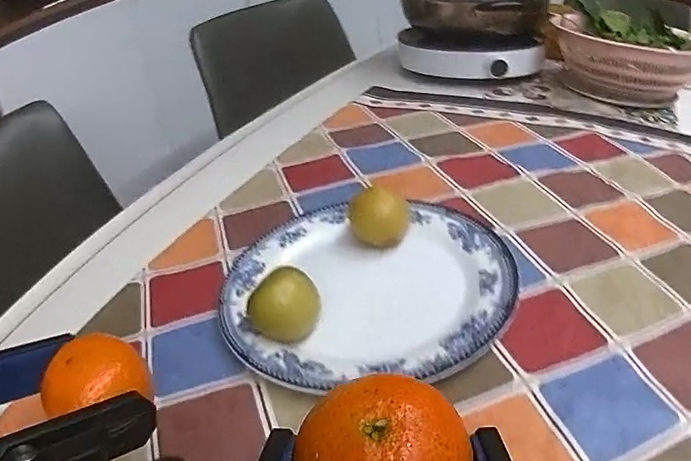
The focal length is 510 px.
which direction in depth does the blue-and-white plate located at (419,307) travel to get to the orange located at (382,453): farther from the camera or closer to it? Closer.
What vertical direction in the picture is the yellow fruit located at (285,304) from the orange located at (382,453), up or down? Up.
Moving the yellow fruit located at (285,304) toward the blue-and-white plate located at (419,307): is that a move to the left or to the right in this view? Right.
